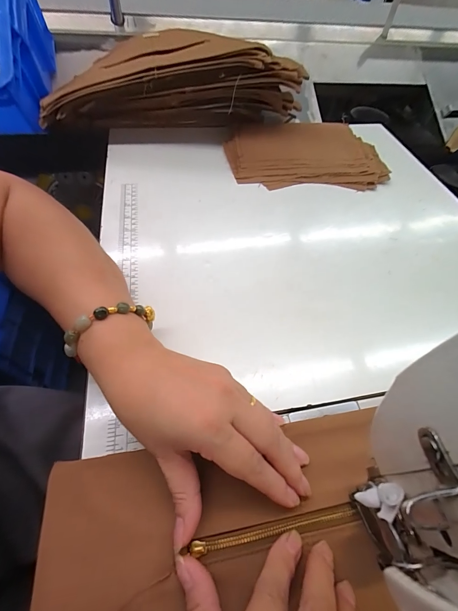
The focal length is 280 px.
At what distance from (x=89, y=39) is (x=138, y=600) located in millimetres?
973

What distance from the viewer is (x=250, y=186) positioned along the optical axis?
0.436 metres

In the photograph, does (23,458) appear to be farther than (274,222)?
No

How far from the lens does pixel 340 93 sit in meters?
0.786

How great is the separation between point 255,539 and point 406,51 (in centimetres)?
114.1

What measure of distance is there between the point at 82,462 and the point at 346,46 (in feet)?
3.564

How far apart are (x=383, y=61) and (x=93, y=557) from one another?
3.687ft

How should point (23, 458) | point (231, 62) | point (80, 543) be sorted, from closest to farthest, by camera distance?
1. point (80, 543)
2. point (23, 458)
3. point (231, 62)

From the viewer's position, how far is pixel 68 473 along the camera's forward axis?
0.207m

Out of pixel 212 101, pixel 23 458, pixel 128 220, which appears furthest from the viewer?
pixel 212 101

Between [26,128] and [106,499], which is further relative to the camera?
[26,128]

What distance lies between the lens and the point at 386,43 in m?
0.792

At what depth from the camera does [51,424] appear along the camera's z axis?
0.315m

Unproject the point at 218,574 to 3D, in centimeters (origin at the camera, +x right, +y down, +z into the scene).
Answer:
(-0.7, 17.1, 18.1)

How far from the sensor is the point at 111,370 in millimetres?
199

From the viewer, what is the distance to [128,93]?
1.401ft

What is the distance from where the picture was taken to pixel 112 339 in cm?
21.4

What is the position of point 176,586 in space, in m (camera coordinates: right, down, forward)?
(-0.033, 0.174, 0.176)

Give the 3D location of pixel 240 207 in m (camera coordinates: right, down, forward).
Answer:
(0.019, -0.157, 0.456)

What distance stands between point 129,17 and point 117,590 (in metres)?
1.009

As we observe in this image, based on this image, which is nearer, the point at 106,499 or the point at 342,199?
the point at 106,499

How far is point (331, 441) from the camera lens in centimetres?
23.2

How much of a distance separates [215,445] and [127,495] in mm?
83
